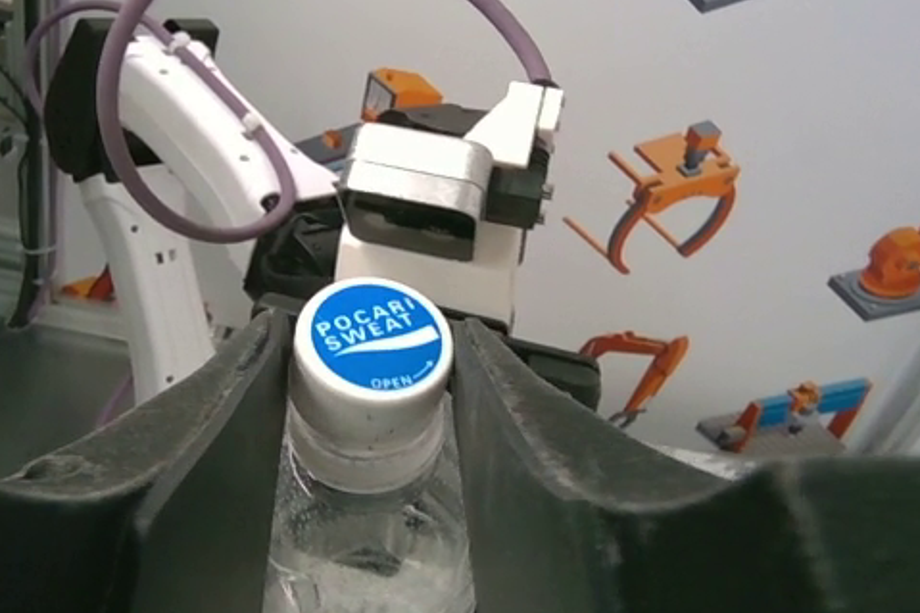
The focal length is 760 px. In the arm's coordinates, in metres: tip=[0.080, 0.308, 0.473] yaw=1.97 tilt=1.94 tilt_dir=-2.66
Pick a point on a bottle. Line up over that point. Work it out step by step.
Bottle: at (369, 592)
Spot straight below the gripper: (367, 332)
Offset right in the image ≈ 0.013 m
Offset up in the image ≈ -0.014 m
Image right, in the arm's axes = (cos(yaw), sin(yaw)) = (cos(1.97), sin(1.97)) = (-0.389, 0.921)
Image up, in the arm's axes = (-sin(yaw), cos(yaw)) = (-0.921, -0.389)
Move = offset right * image right + offset up * image up = 0.013 * (-0.389, 0.921) + (-0.014) * (-0.921, -0.389) = (0.008, 0.017) m
New position = tip + move = (0.080, 0.308) + (0.008, 0.017) = (0.088, 0.325) m
Length of the move = sqrt(0.008^2 + 0.017^2) = 0.019 m
Lined up to begin with (within 0.02 m)? 0.019 < 0.02, so yes
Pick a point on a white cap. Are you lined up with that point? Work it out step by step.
White cap: at (375, 344)
Spot straight below the gripper: (367, 332)
Offset right in the image ≈ 0.001 m
Offset up in the image ≈ -0.013 m
Image right, in the arm's axes = (cos(yaw), sin(yaw)) = (cos(1.97), sin(1.97)) = (-0.389, 0.921)
Image up, in the arm's axes = (-sin(yaw), cos(yaw)) = (-0.921, -0.389)
Move = offset right * image right + offset up * image up = 0.001 * (-0.389, 0.921) + (-0.013) * (-0.921, -0.389) = (0.012, 0.006) m
New position = tip + move = (0.080, 0.308) + (0.012, 0.006) = (0.092, 0.314) m
Length of the move = sqrt(0.012^2 + 0.006^2) = 0.013 m
Lined up (within 0.02 m)? 0.013 < 0.02, so yes
